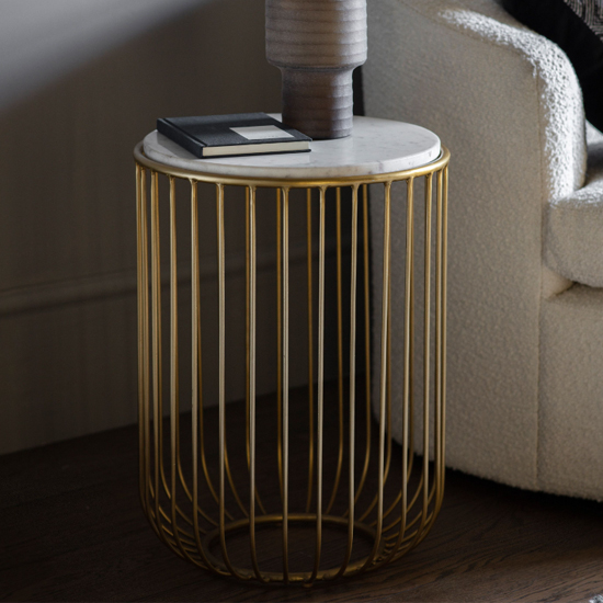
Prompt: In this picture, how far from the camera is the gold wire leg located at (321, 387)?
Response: 164.5 cm

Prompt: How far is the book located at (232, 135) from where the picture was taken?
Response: 170.3 cm

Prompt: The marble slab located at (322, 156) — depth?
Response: 167.6 cm

